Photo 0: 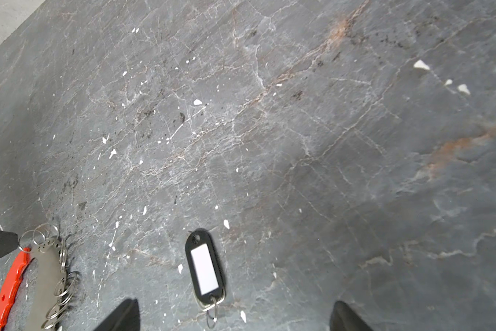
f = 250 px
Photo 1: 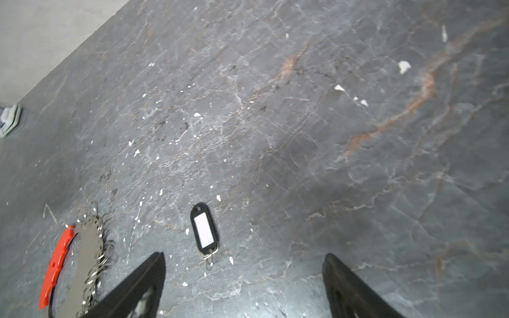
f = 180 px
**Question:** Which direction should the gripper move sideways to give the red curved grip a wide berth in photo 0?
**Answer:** right

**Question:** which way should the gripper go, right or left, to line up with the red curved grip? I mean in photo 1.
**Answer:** left

